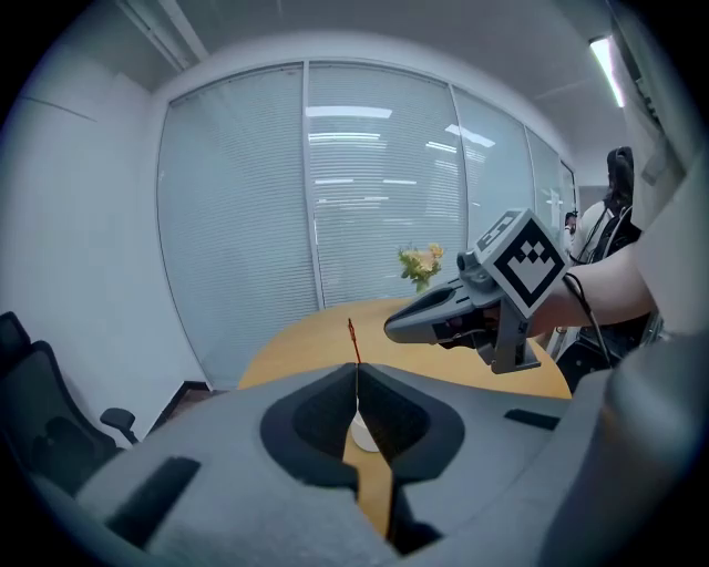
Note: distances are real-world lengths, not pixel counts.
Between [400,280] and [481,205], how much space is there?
0.921m

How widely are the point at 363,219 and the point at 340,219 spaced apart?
0.141 meters

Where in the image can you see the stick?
(353,339)

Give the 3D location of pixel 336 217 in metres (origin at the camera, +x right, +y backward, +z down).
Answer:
(-0.106, -0.942, -0.385)

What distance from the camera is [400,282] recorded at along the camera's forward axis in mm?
1111

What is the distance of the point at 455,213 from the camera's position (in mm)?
1053

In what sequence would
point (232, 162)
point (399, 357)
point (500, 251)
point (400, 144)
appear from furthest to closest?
point (400, 144), point (232, 162), point (399, 357), point (500, 251)

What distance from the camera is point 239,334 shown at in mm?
1028

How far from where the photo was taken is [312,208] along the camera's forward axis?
0.904m

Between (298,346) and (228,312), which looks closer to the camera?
(298,346)

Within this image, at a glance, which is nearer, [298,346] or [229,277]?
[298,346]

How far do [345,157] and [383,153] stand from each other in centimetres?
24.9

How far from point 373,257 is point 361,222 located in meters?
0.231

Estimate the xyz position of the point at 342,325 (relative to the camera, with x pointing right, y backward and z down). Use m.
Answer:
(-0.050, -0.720, 0.185)

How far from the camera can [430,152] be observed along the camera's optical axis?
3.008 feet

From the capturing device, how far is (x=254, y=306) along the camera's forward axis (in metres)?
0.997

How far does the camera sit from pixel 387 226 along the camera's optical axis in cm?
100.4

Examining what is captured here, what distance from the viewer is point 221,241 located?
864 mm
